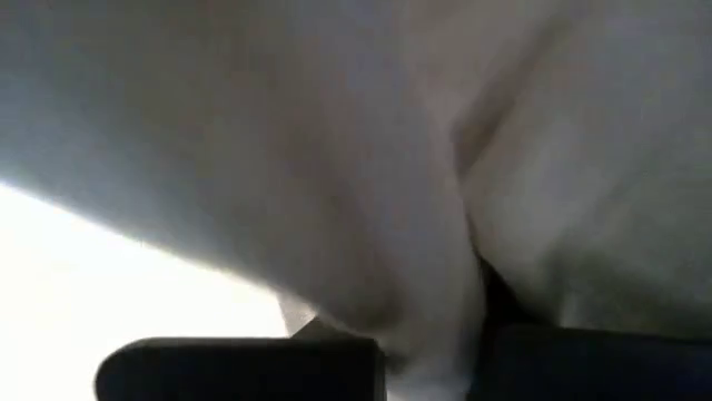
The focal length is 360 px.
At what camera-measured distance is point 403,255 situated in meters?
0.07

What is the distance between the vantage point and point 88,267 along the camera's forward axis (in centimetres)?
18.9

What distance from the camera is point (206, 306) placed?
19.7 cm

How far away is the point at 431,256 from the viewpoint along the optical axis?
0.07 meters

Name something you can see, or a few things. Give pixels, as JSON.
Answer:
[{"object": "white garment", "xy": [462, 279]}]

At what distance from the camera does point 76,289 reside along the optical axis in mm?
189

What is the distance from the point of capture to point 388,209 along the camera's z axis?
0.07 m

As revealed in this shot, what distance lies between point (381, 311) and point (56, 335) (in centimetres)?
20.9

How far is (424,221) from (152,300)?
0.18 meters

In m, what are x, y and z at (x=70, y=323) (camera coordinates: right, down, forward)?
(-0.155, 0.065, 0.190)

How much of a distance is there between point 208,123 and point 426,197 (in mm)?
50

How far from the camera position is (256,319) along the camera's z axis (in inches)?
7.78

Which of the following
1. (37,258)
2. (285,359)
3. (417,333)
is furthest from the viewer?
(37,258)

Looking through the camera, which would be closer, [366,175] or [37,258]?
[366,175]

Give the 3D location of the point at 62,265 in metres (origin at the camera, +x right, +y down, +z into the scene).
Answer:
(-0.156, 0.033, 0.186)

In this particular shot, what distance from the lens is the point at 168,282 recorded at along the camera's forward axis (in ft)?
0.64

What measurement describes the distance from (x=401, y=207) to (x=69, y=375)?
0.742 feet

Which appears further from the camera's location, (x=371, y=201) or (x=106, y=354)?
(x=106, y=354)
